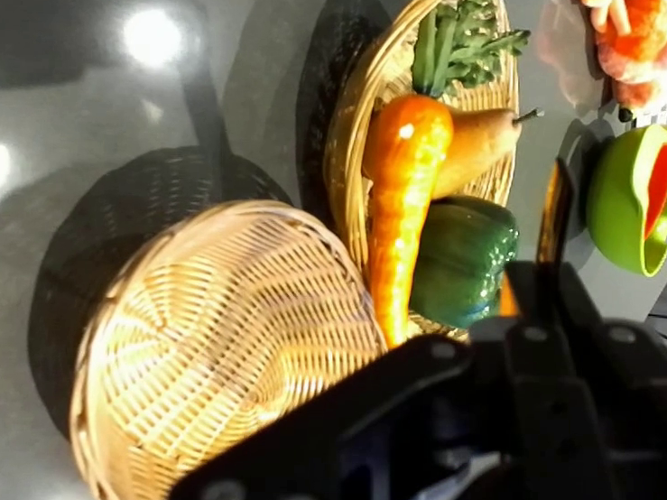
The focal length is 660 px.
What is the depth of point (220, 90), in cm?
32.6
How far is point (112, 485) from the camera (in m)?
0.267
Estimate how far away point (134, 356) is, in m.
0.305
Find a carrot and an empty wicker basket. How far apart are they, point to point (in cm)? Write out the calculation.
Carrot: at (403, 194), depth ≈ 33.9 cm
Empty wicker basket: at (213, 339), depth ≈ 34.1 cm
Gap in the image plane ≈ 12.3 cm
Depth gap = 34.1 - 33.9 = 0.2 cm
Straight-line distance = sqrt(gap in the image plane^2 + depth gap^2) = sqrt(12.3^2 + 0.2^2) = 12.3 cm
